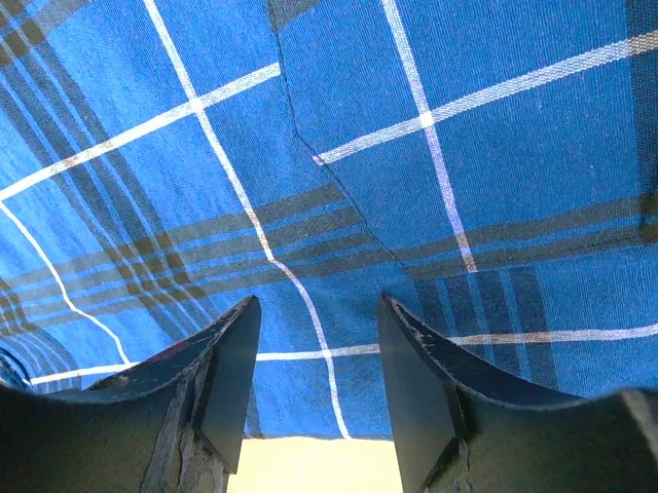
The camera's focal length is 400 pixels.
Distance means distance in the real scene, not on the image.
Please compute the straight-line distance between the spot at (19, 314) and the spot at (464, 131).
26 cm or so.

Tell me how far into the scene the spot at (159, 308) sits, measured from the camera.
19 cm.

I need the actual distance from the spot at (481, 304) to the spot at (590, 455), not the on-screen one.
It's about 10 cm.

Range to the spot at (464, 131)?
Its depth is about 11 cm.

In this photo, does the spot at (19, 314) lie less than 14 cm from the point the shot was taken from? (Y/N)
N

